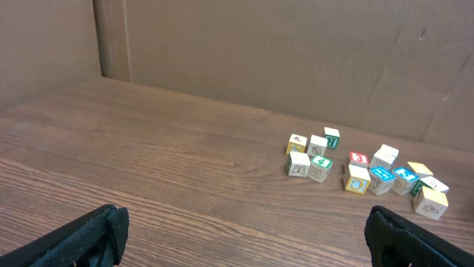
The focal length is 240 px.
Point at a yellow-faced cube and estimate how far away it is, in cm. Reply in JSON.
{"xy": [356, 179], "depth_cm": 37.2}
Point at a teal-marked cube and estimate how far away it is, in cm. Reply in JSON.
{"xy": [331, 136], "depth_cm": 48.2}
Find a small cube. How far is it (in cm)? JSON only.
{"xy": [430, 201], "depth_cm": 34.3}
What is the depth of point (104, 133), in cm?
44.1
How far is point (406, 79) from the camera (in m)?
0.529
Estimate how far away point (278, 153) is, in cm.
45.5
